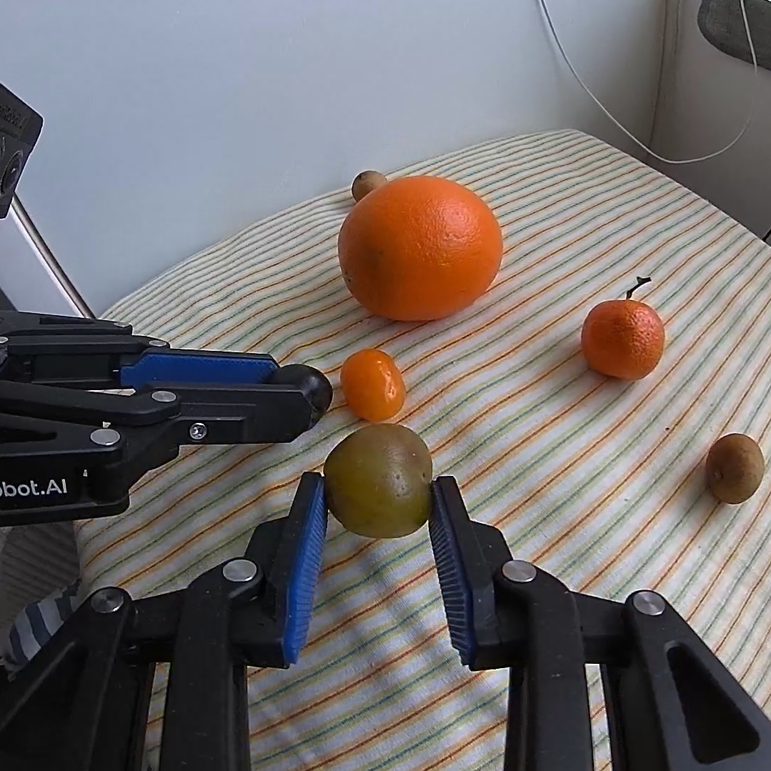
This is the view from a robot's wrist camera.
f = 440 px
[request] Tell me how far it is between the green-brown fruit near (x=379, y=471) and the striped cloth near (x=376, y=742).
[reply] 8.6 cm
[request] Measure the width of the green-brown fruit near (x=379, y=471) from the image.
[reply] 2.8 cm
